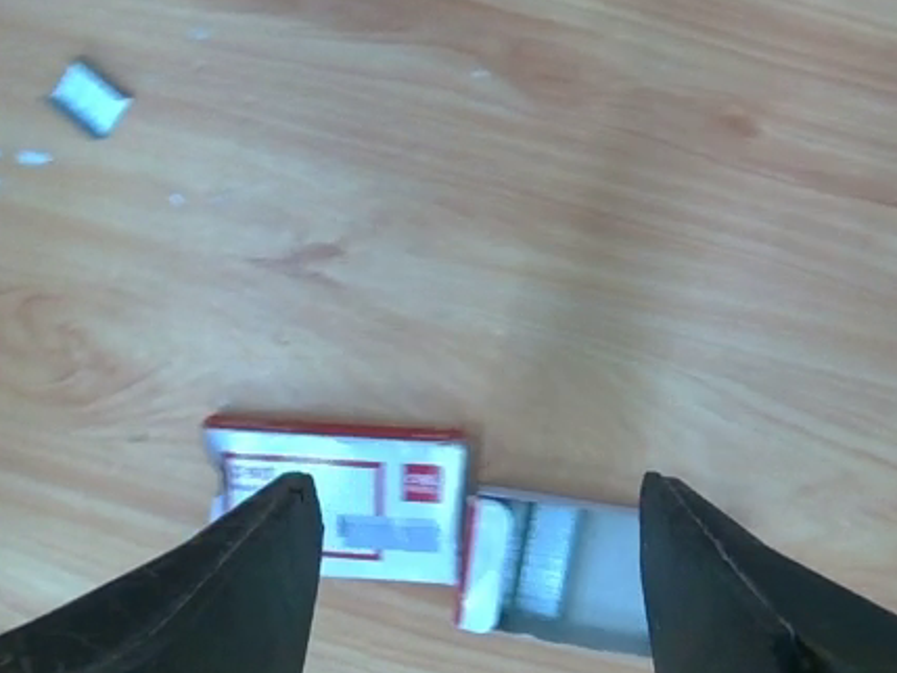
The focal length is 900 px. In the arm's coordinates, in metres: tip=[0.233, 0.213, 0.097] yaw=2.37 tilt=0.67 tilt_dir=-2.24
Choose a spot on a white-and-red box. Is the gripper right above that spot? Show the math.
White-and-red box: pixel (385, 469)
Where the gripper would land: (484, 391)
Offset right in the picture ≈ -0.024 m
Offset up in the picture ≈ -0.018 m
Picture right, in the arm's axes = (cos(yaw), sin(yaw)) = (cos(2.37), sin(2.37)) = (-0.717, 0.697)
Picture up, in the arm's axes = (-sin(yaw), cos(yaw)) = (-0.697, -0.717)
Move = offset right × picture right + offset up × picture up = -0.024 × (-0.717, 0.697) + (-0.018) × (-0.697, -0.717) = (0.030, -0.004) m
Goal = tip + move = (0.233, 0.213) + (0.030, -0.004) = (0.263, 0.209) m
Distance to move = √(0.030² + (-0.004)²) = 0.030 m
Lined up (within 0.02 m)? 0.030 ≥ 0.02, so no
